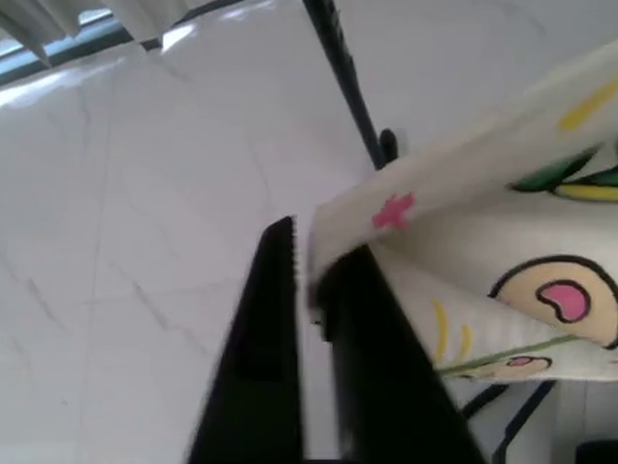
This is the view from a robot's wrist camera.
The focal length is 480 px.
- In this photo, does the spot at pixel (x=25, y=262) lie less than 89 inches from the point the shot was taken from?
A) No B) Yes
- B
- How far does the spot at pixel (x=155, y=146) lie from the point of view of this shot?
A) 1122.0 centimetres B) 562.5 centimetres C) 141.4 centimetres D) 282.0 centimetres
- C
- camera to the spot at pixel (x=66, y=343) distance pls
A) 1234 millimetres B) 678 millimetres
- A
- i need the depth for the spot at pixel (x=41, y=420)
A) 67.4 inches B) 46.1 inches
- B
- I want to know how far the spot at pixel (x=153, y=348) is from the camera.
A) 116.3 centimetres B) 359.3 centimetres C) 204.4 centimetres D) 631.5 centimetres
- A
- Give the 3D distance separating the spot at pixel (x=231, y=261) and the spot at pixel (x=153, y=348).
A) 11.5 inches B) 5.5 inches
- A
